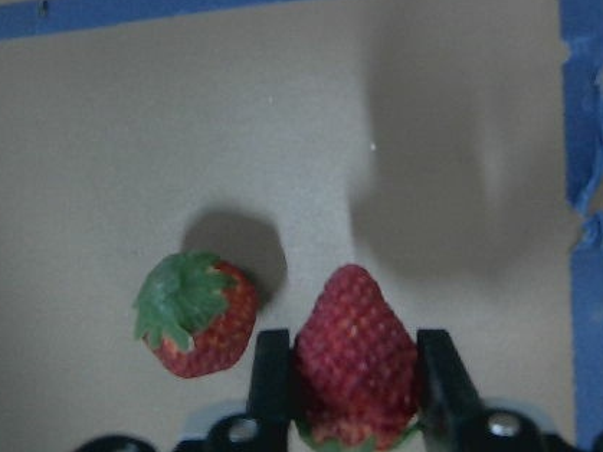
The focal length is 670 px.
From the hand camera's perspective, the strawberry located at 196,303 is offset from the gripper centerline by 1.4 centimeters up.
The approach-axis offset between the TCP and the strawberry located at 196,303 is 0.9 centimeters.
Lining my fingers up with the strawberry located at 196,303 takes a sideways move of 3.9 centimeters left.
